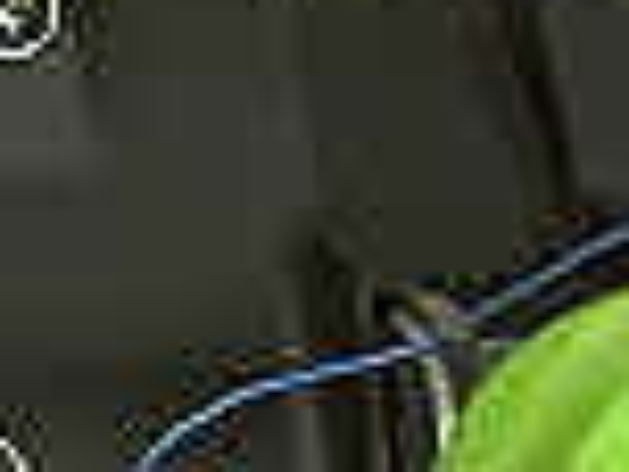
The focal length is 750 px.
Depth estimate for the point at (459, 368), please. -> Around 350 mm.
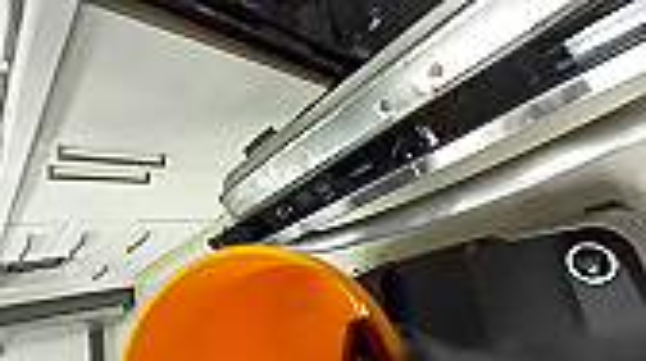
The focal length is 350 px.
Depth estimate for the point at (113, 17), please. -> Around 489 mm.
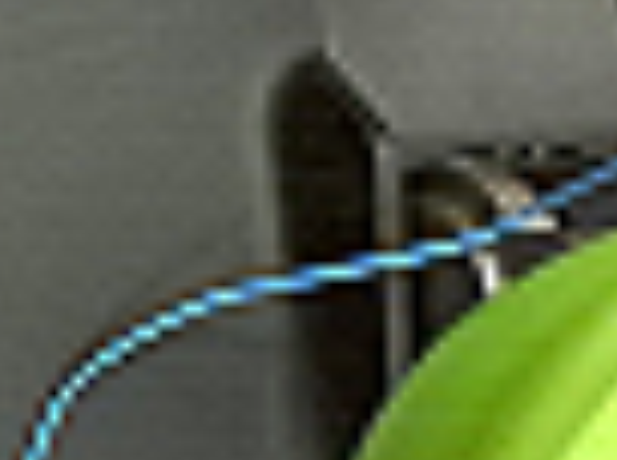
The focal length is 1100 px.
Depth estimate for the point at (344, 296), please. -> Around 431 mm.
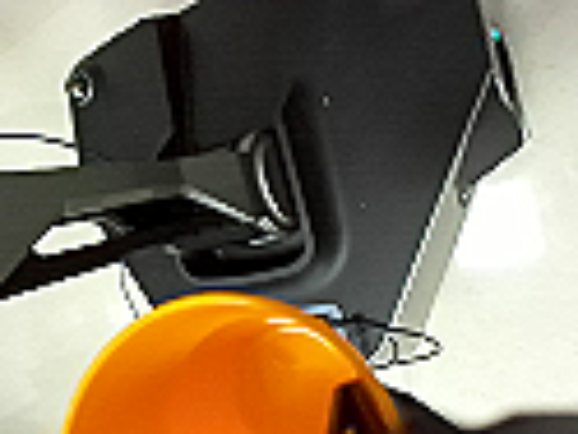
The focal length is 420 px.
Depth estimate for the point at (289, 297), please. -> Around 500 mm.
